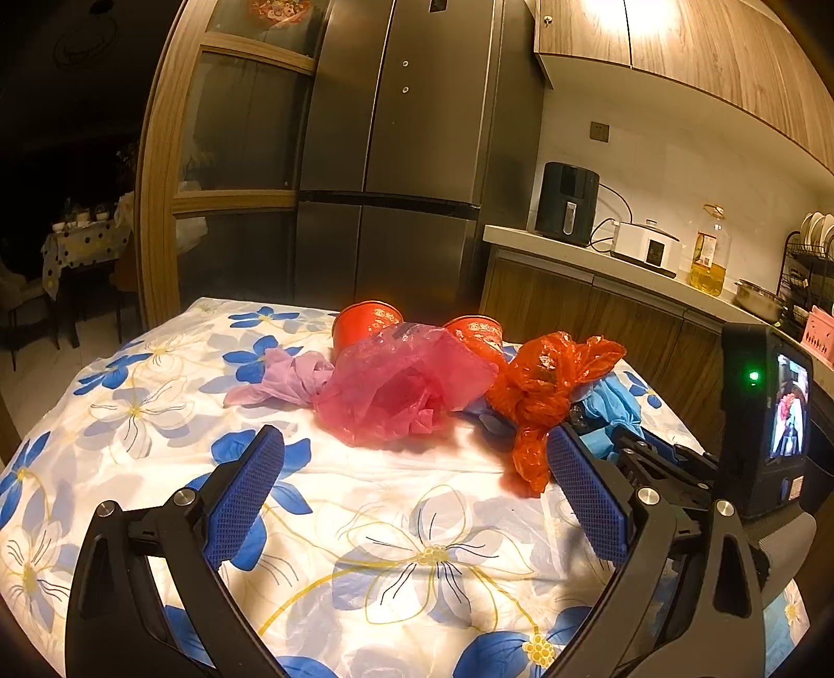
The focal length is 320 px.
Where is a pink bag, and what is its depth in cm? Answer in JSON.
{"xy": [392, 387], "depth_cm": 21.7}
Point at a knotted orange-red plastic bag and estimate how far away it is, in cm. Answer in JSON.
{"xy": [531, 391], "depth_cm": 20.9}
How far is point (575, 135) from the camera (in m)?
1.061
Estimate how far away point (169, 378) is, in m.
0.239
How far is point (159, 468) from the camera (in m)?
0.151
